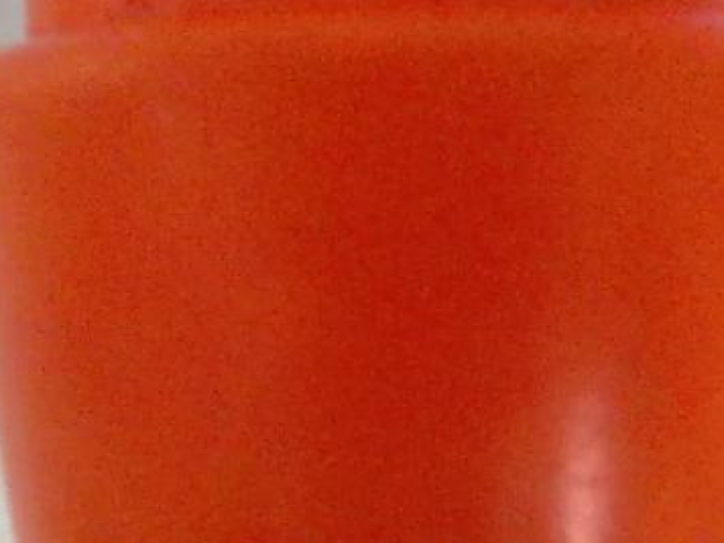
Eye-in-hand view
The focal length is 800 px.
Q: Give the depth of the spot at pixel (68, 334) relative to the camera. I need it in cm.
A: 4.9
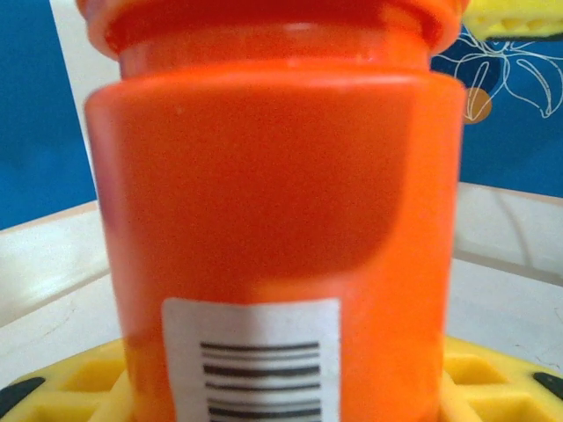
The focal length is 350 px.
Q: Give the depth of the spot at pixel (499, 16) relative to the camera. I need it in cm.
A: 12.5
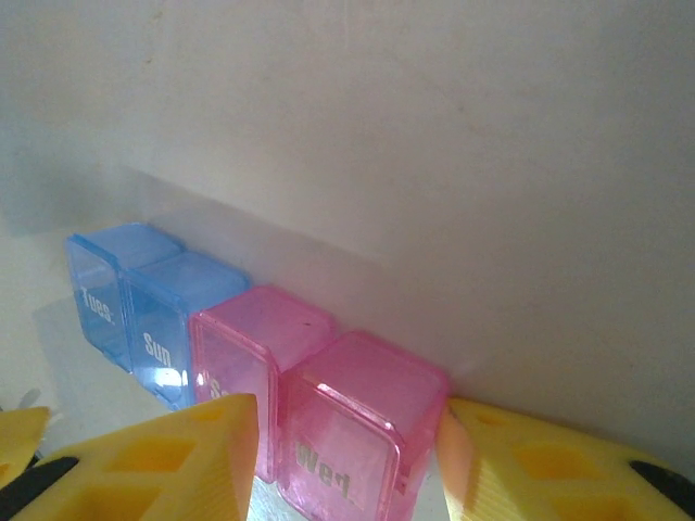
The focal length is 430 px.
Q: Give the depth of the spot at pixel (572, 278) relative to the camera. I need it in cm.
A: 6.7
